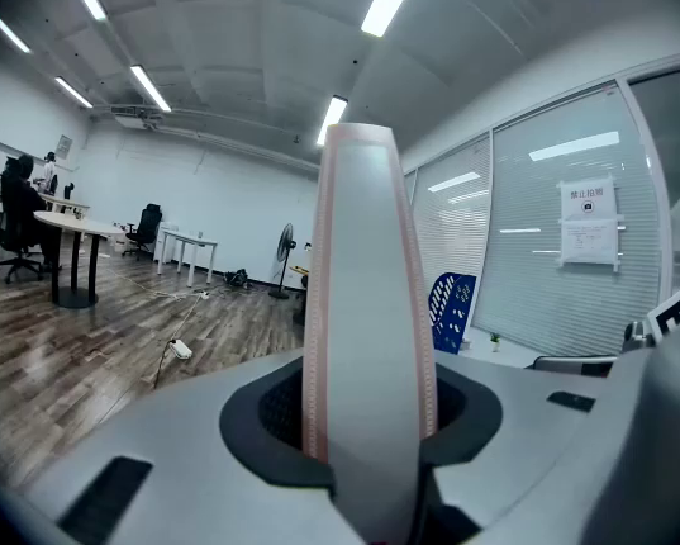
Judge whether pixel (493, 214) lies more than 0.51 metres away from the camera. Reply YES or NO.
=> YES.
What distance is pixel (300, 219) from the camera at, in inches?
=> 160.0 inches.
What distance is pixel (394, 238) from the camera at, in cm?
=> 9.3 centimetres.
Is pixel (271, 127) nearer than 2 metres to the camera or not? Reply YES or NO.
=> NO.
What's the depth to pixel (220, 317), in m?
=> 2.123 metres.
